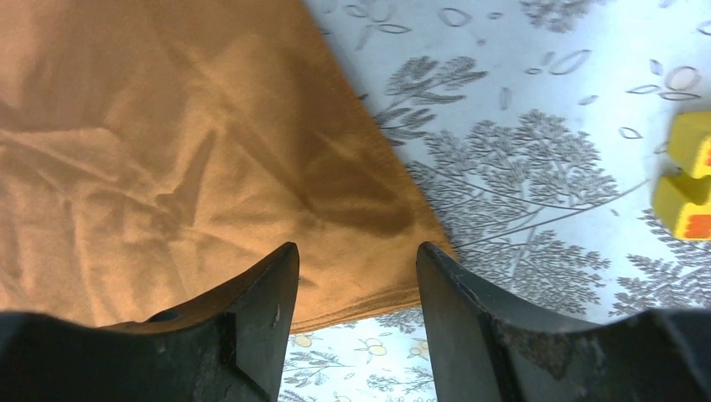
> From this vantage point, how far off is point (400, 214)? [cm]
15.8cm
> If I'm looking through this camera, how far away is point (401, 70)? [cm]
12.8cm
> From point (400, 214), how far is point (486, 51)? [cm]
7.2cm
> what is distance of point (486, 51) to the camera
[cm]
11.8cm
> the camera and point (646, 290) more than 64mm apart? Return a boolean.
true
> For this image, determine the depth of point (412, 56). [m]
0.124m
